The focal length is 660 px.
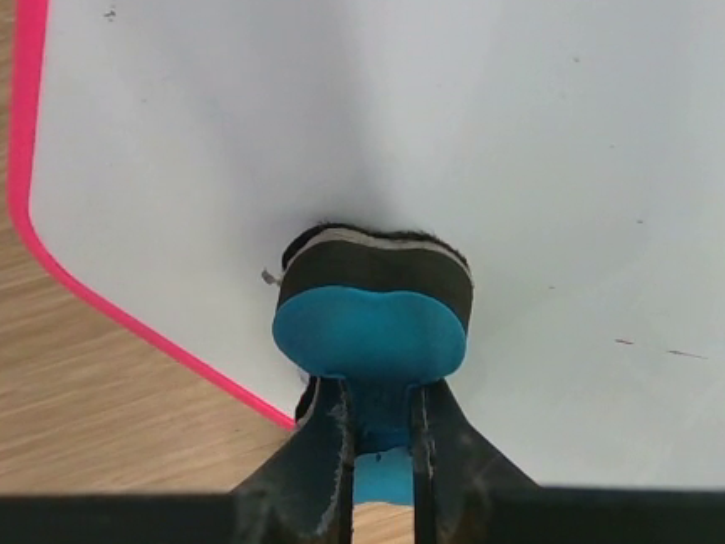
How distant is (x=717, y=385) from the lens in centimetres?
16.4

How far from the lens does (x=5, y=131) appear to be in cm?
20.0

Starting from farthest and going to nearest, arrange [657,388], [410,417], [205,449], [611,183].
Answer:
1. [205,449]
2. [657,388]
3. [611,183]
4. [410,417]

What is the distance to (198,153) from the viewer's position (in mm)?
146

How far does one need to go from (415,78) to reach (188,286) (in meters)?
0.075

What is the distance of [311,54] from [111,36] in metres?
0.040

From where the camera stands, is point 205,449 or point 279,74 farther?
point 205,449

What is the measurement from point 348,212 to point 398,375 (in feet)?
0.131

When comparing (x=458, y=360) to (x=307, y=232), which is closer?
(x=458, y=360)

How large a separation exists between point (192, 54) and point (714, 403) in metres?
0.153

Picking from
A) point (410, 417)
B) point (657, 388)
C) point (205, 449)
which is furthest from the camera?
point (205, 449)

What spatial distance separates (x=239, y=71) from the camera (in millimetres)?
137

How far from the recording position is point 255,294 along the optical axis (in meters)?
0.161

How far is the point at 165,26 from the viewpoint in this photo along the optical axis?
13.4cm

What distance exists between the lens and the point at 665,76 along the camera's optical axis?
130mm

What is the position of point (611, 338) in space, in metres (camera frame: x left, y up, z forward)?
(-0.062, -0.017, 0.160)

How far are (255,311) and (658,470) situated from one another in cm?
12.0

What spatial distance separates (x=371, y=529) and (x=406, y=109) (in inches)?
6.00

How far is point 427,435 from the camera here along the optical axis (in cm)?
9.9

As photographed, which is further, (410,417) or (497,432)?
(497,432)

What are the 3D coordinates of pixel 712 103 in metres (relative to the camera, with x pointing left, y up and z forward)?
(-0.072, 0.035, 0.132)

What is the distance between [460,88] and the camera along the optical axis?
13.4 centimetres

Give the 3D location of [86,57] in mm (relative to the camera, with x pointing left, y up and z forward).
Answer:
(55, 43, 138)
